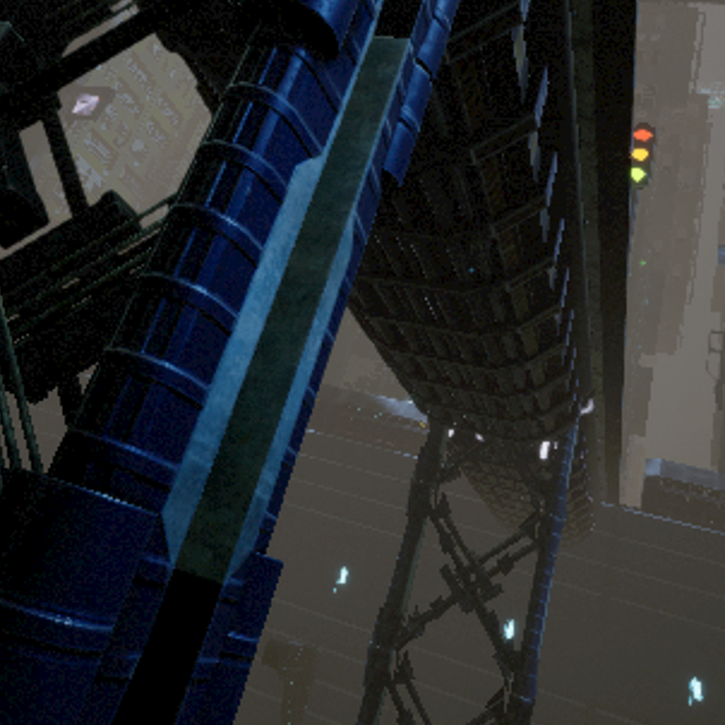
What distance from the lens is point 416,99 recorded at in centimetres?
363

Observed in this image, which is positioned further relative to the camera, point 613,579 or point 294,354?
point 613,579

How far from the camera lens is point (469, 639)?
27808 mm

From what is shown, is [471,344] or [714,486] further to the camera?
[714,486]

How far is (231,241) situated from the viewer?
2.44 meters

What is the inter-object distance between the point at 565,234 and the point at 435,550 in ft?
68.1

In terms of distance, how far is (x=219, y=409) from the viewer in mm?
2555

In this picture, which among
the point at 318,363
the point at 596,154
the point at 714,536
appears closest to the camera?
the point at 318,363

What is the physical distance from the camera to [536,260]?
8737 millimetres

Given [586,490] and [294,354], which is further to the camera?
[586,490]

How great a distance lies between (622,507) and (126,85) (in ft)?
201

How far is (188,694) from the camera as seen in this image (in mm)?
2778

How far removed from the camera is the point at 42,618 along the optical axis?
2.03 meters

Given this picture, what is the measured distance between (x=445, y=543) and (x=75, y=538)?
1407 cm

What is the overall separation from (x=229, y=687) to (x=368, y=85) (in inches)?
98.0

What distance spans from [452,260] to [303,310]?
219 inches

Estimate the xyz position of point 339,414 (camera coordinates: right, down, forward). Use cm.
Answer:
(-89, 180, 3195)

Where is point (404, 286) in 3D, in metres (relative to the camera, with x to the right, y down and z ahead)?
(0.52, -0.96, 9.27)

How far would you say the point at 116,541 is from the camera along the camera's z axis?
2.14 m

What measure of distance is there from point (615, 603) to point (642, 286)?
23064 mm

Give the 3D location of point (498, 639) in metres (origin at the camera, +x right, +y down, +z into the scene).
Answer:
(2.43, 4.73, 14.93)

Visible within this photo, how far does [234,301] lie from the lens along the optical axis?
8.23 ft

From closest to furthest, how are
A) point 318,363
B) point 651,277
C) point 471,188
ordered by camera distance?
point 318,363
point 471,188
point 651,277
